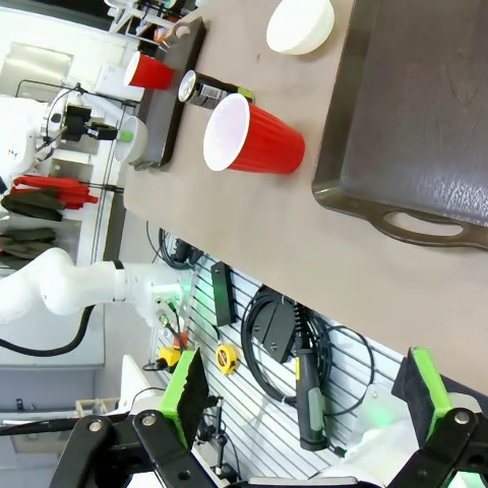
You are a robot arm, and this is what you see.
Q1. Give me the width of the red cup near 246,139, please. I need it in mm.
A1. About 78 millimeters.

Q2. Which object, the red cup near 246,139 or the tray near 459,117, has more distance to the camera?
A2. The red cup is further away.

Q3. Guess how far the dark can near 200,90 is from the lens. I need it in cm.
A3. I'd say 50.6 centimeters.

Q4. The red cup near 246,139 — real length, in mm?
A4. About 130 millimeters, I think.

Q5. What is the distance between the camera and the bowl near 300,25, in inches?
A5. Depth: 17.2 inches.

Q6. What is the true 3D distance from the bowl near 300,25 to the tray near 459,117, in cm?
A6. 26.2 centimeters or so.

